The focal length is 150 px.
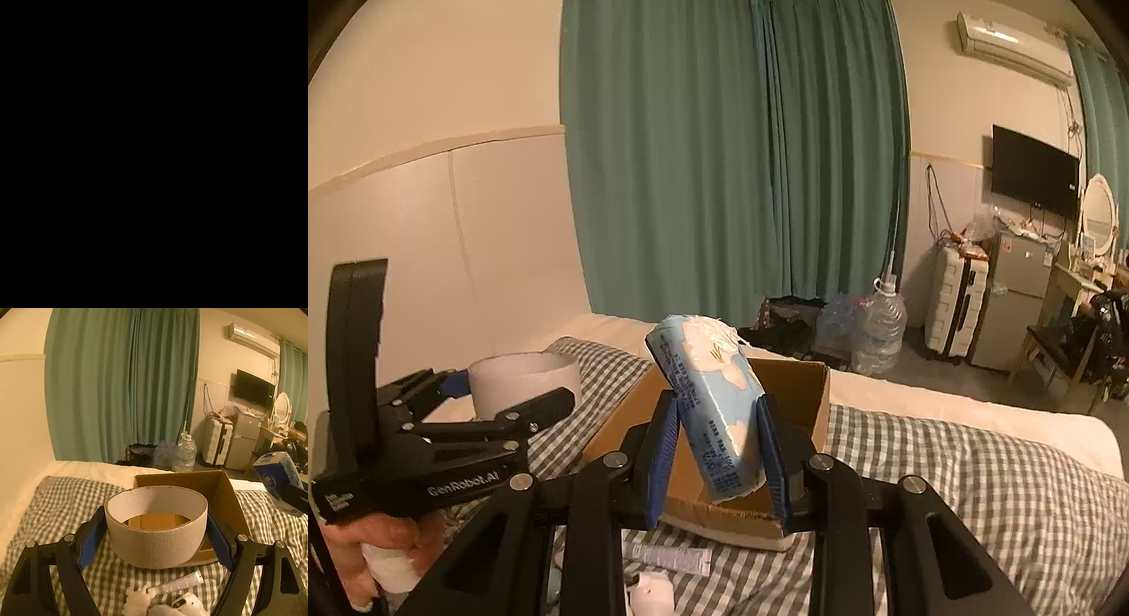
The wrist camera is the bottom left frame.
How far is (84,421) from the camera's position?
97.1 cm

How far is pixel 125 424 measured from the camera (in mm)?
2055

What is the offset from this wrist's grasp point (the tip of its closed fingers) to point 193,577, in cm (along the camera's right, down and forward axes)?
(8.0, 19.5, 9.6)

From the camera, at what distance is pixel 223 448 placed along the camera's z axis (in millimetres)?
1741

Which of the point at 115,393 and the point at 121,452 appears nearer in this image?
the point at 115,393

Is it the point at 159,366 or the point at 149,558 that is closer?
the point at 149,558

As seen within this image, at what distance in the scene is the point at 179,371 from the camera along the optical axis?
71.56 inches

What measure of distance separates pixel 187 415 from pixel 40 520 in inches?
85.26

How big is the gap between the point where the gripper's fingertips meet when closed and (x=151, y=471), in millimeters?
523

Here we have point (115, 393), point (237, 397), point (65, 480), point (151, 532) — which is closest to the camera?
point (151, 532)

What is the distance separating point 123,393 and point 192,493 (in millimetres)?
1975

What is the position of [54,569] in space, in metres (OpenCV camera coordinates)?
(-0.208, 0.215, 0.185)

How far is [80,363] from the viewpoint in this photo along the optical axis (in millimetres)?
734

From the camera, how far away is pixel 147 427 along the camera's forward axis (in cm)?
226.0

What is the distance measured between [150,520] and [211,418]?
1748mm

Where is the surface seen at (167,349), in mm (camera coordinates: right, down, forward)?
(184, -1661, 1668)

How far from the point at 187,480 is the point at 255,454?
60.07 inches

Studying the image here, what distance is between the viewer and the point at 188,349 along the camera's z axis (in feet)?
5.351

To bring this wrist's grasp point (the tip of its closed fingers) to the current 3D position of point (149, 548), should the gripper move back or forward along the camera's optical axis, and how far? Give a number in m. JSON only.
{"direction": "back", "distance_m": 0.060}

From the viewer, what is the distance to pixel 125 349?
59.21 inches

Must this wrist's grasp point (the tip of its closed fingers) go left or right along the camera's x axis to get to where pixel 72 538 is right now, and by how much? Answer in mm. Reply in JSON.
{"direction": "left", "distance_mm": 50}

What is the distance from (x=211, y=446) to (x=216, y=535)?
1.843 m

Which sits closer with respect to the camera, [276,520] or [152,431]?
[276,520]

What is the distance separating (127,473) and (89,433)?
2.217ft

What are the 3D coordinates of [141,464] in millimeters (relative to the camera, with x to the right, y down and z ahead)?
(-155, 32, 1748)

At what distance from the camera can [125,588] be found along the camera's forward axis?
0.206 metres

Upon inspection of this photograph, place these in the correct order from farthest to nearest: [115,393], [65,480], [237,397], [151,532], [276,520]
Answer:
[237,397] → [115,393] → [65,480] → [276,520] → [151,532]
